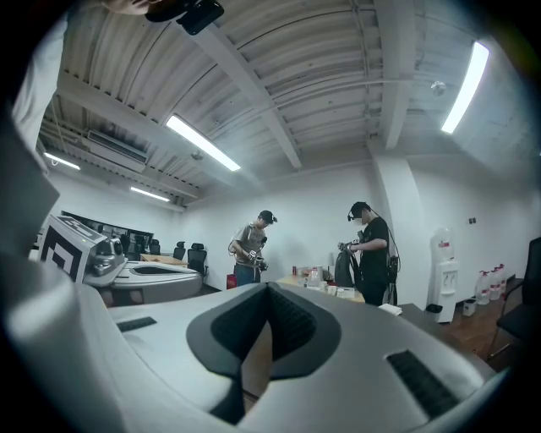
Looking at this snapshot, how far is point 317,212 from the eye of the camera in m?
1.986

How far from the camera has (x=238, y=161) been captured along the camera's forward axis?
8.059ft

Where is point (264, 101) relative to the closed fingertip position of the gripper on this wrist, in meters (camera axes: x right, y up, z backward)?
(-0.059, 1.251, -0.987)

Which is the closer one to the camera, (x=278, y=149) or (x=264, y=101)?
(x=264, y=101)

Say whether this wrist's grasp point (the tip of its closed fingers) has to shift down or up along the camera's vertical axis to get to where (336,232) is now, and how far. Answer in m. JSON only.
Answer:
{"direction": "down", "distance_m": 0.223}

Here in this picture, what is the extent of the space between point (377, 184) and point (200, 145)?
257.9 centimetres

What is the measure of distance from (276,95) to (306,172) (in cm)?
128.3

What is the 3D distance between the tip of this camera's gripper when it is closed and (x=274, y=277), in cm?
222.5

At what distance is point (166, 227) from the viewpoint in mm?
3871

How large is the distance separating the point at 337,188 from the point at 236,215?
207.3cm

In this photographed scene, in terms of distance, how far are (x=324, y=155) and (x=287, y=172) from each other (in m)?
0.720

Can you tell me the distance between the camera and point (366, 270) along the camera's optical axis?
1002 mm

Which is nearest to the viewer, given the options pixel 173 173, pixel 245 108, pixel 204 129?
pixel 245 108

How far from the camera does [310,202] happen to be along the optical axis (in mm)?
2072

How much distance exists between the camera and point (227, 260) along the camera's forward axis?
2601 mm

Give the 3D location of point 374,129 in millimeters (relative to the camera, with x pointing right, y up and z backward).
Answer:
(1601, 1312, -1426)

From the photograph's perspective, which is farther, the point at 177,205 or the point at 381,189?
the point at 177,205

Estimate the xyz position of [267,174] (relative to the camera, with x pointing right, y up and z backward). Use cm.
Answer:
(-5.8, 80.5, -249.6)

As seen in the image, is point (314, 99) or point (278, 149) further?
point (278, 149)

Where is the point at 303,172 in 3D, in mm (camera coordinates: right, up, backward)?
(591, 752, -2150)

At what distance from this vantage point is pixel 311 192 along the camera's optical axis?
6.885 ft

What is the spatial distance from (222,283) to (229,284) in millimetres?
531

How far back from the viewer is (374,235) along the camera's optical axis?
97.4 centimetres

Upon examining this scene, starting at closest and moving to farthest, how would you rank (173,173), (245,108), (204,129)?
1. (245,108)
2. (204,129)
3. (173,173)

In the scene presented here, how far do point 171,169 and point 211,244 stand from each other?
2.137 metres

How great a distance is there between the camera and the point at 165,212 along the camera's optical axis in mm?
3906

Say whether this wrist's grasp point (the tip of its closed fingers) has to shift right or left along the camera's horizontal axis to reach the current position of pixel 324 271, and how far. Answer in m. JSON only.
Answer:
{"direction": "right", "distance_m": 0.730}
